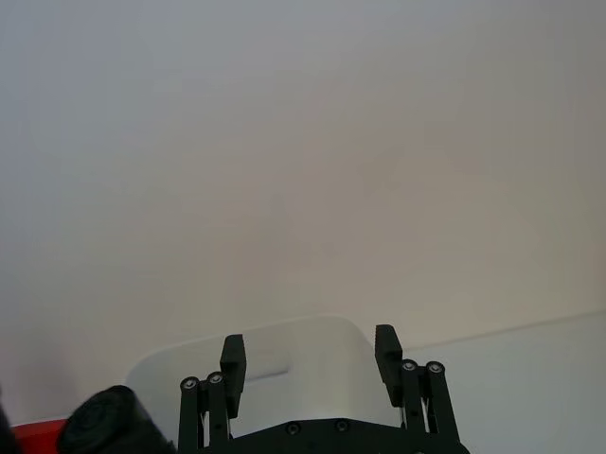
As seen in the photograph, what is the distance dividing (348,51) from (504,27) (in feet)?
0.501

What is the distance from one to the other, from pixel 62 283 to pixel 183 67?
0.232 m

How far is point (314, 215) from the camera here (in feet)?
1.249

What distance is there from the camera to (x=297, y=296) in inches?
16.17

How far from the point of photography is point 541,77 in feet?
1.224

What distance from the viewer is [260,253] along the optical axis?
38.4cm

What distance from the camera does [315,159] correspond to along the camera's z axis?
36.0 centimetres

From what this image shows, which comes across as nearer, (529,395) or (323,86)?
(323,86)

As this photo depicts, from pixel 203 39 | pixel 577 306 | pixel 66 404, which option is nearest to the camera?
pixel 203 39

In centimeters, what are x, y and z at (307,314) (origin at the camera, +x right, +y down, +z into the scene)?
(0.7, 9.9, 42.3)

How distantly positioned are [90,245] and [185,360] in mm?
140

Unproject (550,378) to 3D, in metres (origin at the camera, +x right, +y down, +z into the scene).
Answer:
(0.285, 0.173, 0.422)

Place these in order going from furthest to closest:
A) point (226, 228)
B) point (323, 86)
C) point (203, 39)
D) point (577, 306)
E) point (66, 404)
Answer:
point (577, 306), point (66, 404), point (226, 228), point (323, 86), point (203, 39)

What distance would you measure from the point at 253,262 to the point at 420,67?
0.817ft

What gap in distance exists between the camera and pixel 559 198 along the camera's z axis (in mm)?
435

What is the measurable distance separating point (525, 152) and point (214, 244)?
0.345 metres

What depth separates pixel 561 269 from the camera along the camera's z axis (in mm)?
478

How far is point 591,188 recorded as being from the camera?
1.440ft

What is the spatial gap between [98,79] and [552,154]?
0.458 meters

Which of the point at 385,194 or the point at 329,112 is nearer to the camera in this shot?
the point at 329,112

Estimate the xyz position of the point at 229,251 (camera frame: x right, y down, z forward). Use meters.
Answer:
(-0.072, 0.024, 0.376)

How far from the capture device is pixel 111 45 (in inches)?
11.56

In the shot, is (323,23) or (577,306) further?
(577,306)
